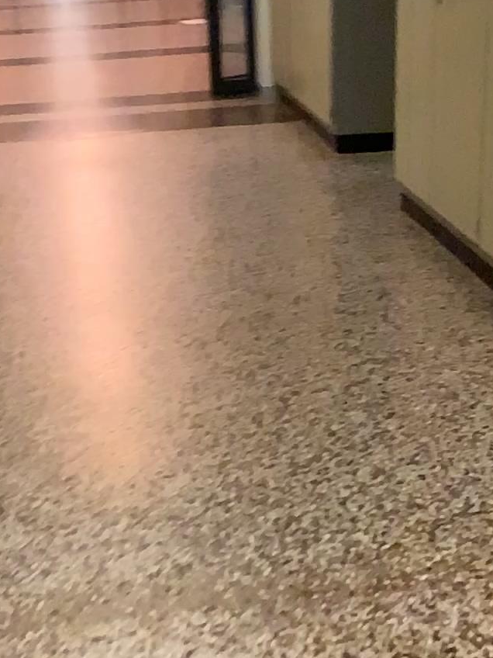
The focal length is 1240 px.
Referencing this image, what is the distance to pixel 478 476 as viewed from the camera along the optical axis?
3153 millimetres

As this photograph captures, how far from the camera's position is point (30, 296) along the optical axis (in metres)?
4.63

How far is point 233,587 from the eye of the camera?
8.88ft

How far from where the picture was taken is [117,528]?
117 inches

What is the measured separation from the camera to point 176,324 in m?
4.29

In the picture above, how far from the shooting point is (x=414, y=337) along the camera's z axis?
4110 mm

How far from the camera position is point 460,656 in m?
2.42

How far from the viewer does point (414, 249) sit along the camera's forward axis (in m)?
4.96

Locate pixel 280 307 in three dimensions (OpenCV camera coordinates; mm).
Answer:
(120, -75, 4416)

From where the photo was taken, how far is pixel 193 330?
4.23 metres
